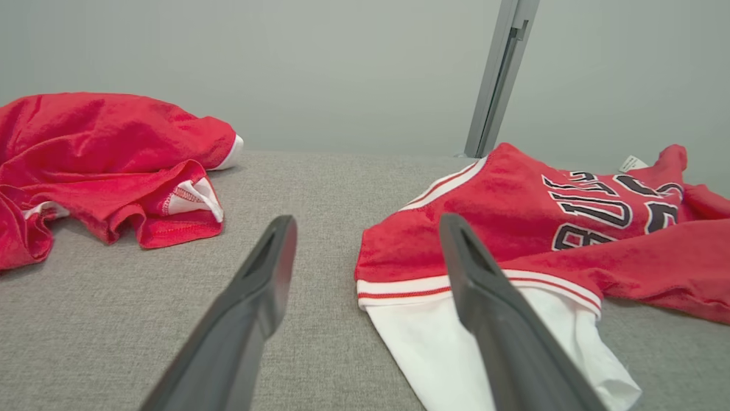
What distance separates the sleeve near column 436, row 361 from the jersey near column 517, row 205?
~11.4 centimeters
Estimate how far from the lens the sleeve near column 436, row 361 is.
~19.5 centimeters
From where this photo was taken, how far away is the jersey near column 517, row 205?
~24.4 centimeters
Work out how far the point at column 233, row 110 is from the camera's viewpoint.
~65.3 centimeters
How far into the scene is the point at column 548, row 48, counting from the camera?
~62.8 centimeters
As seen in the photo, which lies farther from the camera: the point at column 34, row 130 or the point at column 337, row 88?
The point at column 337, row 88
